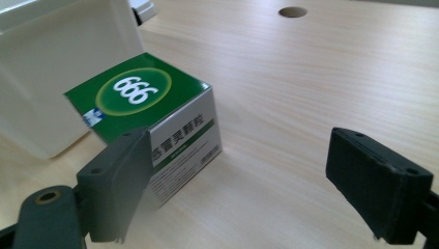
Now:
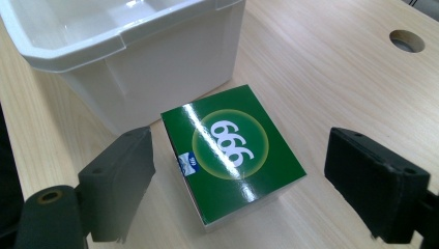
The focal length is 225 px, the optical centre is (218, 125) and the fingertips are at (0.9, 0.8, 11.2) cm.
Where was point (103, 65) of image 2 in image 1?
out of view
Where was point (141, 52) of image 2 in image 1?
[28, 43]
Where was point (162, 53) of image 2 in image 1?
[55, 46]
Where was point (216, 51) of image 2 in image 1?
[118, 45]
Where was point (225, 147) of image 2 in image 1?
[129, 94]
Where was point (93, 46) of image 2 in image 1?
out of view
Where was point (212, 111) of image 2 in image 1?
[114, 76]
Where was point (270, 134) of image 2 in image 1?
[172, 73]
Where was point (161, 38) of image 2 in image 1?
[45, 28]
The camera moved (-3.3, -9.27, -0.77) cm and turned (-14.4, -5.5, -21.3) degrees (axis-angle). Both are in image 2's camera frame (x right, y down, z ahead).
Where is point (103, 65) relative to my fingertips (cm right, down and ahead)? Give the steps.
In image 1: out of view, so can't triangulate
Estimated depth ≈ 14.7 cm
Right of the camera = (x - centre x) × depth / focal length = (103 - 218) × 14.7 / 225 = -7.5 cm
Down from the camera = (y - centre y) × depth / focal length = (65 - 125) × 14.7 / 225 = -3.9 cm
Offset = (right, down, depth) - fingertips = (-7.5, -3.9, 14.7) - (0.9, 0.8, 11.2) = (-8.4, -4.7, 3.5) cm
Is that point where the fingertips would close? no
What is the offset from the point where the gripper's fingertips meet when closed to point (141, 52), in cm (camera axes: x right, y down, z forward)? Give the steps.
In image 1: (28, 43)
Lens distortion: small
With the camera's turn undone = (28, 43) rotated by (14.4, 5.5, 21.3) degrees = (90, -89)
Parallax in y = -89 - 52 = -141 px
Pixels from centre = -89 - 125 = -214 px
Depth = (focal length × move down - pixels from centre × move ahead) / parallax = (225 × (-9.27) - (-214) × (-0.77)) / (-141) = (-2085.75 - 164.78) / (-141) = -2250.53 / (-141) = 16.0 cm
Right of the camera = (x - centre x) × depth / focal length = (141 - 218) × 16.0 / 225 = -5.5 cm
Down from the camera = (y - centre y) × depth / focal length = (52 - 125) × 16.0 / 225 = -5.2 cm
Offset = (right, down, depth) - fingertips = (-5.5, -5.2, 16.0) - (0.9, 0.8, 11.2) = (-6.4, -6.0, 4.8) cm
Is that point where the fingertips would close? no
